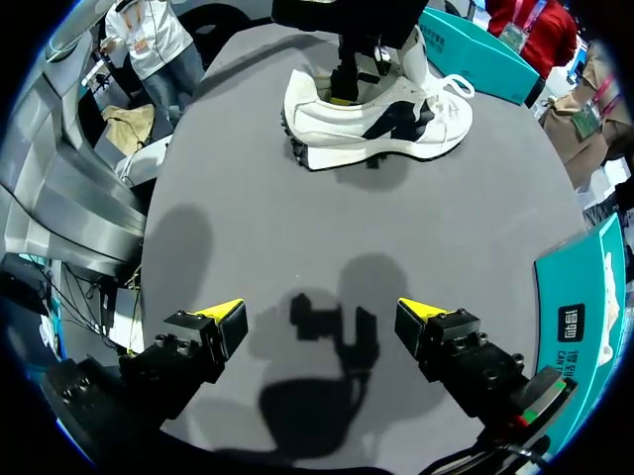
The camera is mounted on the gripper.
Could you estimate how far the point at (356,141) is from the camera, in cm? Write numbers in words.
Answer: Twenty-three centimetres
Depth to the point at (149,300), please. Give it in cm. Write numbers in words.
Answer: Twenty-two centimetres
How far away from the viewer does the point at (218,239) sit, in cm? Write numbers in words.
Answer: Twenty-four centimetres
